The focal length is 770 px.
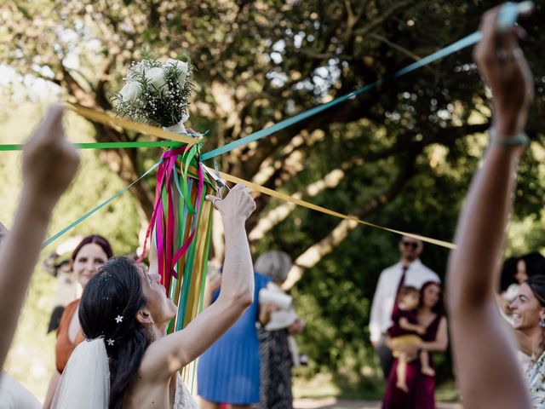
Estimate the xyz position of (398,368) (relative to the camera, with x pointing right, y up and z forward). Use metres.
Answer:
(1.26, -1.63, 7.69)

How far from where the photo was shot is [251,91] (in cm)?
998

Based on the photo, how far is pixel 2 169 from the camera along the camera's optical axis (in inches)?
568

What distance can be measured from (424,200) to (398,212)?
176 centimetres

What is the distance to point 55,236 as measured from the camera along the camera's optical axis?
3033 millimetres

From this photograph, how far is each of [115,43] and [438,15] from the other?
11.5 feet

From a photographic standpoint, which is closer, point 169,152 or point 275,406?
point 169,152

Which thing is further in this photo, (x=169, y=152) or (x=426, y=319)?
(x=426, y=319)

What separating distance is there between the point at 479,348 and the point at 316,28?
7.59 m

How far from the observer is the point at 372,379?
48.8 feet

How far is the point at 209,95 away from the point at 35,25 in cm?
235

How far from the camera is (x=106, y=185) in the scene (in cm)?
1423

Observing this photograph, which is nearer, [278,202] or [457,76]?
[457,76]

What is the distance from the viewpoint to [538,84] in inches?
310

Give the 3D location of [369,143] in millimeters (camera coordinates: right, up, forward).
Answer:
(1514, 953, 12094)

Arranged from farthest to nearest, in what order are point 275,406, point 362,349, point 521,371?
point 362,349 → point 275,406 → point 521,371

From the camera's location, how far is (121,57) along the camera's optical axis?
8.84 m

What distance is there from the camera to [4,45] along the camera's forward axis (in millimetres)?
8070

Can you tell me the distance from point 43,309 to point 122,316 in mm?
12029

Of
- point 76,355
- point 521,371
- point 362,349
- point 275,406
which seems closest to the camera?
point 521,371

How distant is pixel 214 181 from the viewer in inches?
135

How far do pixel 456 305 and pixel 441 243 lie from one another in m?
1.82

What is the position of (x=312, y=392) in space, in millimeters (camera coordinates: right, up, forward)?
(780, -3619, 14883)
